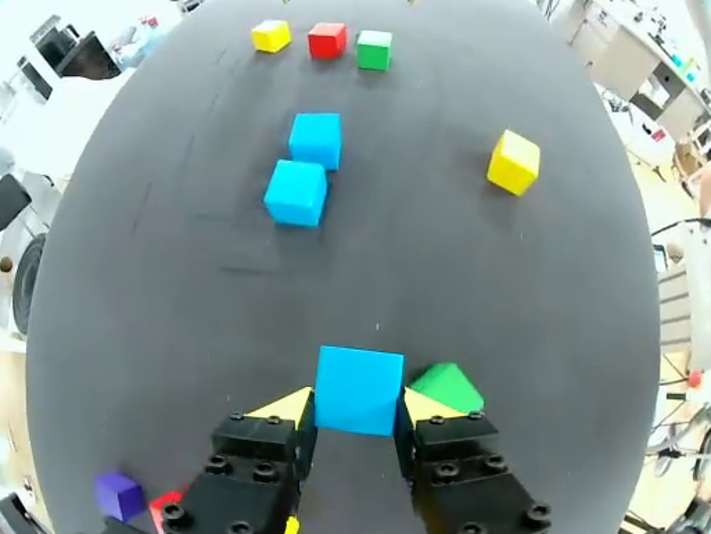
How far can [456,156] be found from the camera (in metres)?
0.206

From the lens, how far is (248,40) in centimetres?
26.6

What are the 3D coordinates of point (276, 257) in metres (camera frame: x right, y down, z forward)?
(-0.051, -0.007, 0.185)

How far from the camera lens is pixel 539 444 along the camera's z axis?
0.144 meters

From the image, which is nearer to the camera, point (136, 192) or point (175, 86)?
point (136, 192)

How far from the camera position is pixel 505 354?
0.164 metres

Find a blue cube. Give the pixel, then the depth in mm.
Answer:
(358, 387), 100 mm

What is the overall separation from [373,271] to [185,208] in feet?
0.501

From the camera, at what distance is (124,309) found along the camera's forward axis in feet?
0.572

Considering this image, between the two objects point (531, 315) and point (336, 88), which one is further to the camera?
point (336, 88)

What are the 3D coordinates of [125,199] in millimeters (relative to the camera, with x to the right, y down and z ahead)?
(-213, -66, 203)

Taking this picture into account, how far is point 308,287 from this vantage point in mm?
179

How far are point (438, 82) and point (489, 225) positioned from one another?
156mm

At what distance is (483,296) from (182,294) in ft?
0.667

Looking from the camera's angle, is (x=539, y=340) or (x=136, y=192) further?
(x=136, y=192)

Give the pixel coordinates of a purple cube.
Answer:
(117, 495)

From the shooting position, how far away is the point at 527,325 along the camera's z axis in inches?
6.66

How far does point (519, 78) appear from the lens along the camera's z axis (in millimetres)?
243

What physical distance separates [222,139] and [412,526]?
32.8 cm
